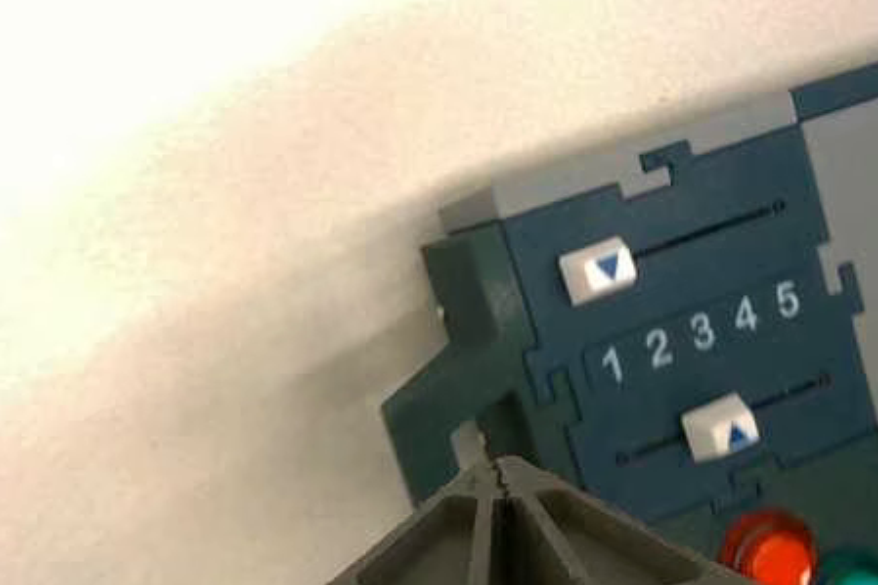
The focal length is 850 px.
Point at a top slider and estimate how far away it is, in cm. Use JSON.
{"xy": [599, 270], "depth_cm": 23.2}
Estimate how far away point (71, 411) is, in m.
0.301
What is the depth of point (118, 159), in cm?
29.9
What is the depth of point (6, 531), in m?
0.299
